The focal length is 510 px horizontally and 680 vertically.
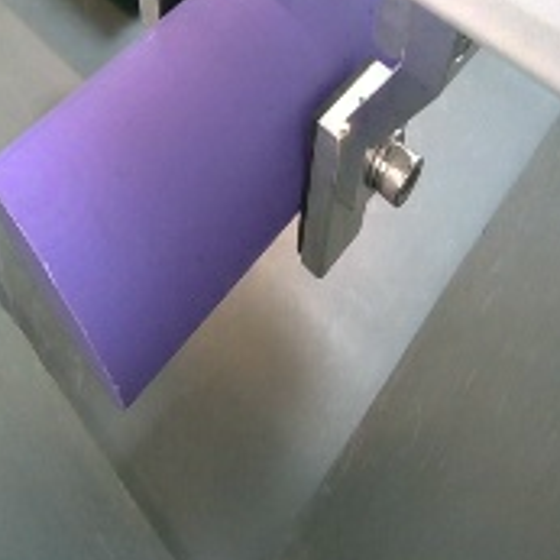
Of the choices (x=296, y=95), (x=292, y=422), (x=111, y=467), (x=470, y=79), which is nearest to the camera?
(x=296, y=95)

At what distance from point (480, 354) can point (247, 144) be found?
0.10 meters

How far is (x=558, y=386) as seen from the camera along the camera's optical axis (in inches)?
5.73

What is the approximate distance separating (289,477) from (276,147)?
10.4 cm

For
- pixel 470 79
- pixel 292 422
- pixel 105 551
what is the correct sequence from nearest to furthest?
pixel 105 551 < pixel 292 422 < pixel 470 79

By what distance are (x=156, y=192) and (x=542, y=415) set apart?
0.365 ft

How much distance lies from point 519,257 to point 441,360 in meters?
0.04

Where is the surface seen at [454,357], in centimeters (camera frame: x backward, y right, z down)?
(-18.0, 5.9, 2.0)

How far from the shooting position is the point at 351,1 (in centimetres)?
12.6

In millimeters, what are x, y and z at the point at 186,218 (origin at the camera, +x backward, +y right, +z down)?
(-103, -19, -10)

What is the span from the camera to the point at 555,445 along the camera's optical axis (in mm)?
134

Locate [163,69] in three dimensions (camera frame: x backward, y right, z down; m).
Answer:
(-0.108, -0.026, -0.035)

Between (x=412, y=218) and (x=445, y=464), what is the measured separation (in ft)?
0.35

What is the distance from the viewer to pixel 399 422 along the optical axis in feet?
0.57

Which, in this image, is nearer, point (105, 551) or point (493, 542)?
point (493, 542)

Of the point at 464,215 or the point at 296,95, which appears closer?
the point at 296,95

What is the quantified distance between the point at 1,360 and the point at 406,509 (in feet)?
0.46

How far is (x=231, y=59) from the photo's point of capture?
112 mm

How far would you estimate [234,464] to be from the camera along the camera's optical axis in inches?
7.29

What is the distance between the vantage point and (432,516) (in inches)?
5.52

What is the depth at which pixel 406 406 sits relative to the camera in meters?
0.18

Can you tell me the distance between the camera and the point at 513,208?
0.734 feet
